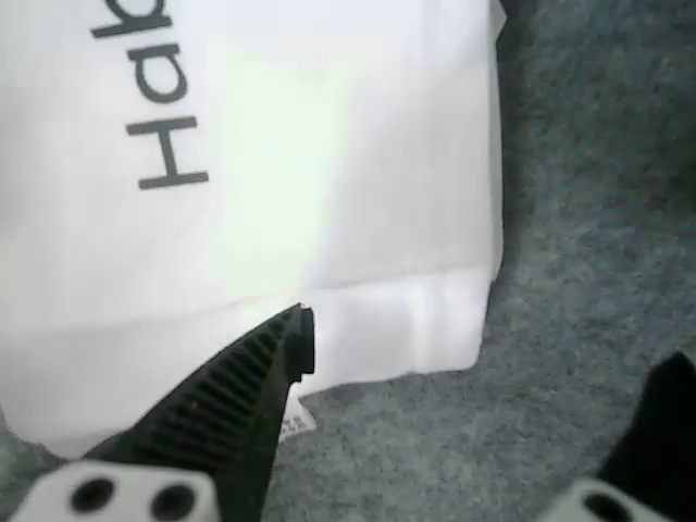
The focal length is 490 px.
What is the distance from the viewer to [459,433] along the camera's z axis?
0.604ft

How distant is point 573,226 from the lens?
0.146 m

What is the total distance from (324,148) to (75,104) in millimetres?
70

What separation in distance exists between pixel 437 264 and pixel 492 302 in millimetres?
23

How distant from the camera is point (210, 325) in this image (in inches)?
6.65

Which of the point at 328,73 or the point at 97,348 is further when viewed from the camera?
the point at 97,348

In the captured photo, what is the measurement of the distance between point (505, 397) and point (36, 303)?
166mm

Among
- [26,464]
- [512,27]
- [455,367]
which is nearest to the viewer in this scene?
[512,27]

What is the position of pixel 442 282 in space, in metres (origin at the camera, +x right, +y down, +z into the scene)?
(0.032, 0.009, 0.157)

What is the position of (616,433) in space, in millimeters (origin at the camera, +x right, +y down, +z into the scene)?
(99, 65, 180)

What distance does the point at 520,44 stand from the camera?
0.125 metres

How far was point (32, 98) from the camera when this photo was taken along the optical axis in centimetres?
13.8

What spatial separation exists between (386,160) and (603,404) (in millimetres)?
117

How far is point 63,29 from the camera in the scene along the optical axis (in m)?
0.130

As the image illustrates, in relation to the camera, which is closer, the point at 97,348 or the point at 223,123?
the point at 223,123

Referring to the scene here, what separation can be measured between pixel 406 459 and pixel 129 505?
141 mm

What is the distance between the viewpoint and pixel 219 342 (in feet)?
0.563

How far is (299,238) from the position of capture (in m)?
0.153

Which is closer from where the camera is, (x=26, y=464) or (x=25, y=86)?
(x=25, y=86)

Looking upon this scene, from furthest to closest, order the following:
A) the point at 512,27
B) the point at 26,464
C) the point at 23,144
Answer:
the point at 26,464
the point at 23,144
the point at 512,27

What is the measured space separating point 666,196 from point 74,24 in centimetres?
16.7

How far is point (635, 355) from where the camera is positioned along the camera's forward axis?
0.540ft

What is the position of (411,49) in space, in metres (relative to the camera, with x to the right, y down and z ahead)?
(0.018, -0.052, 0.127)
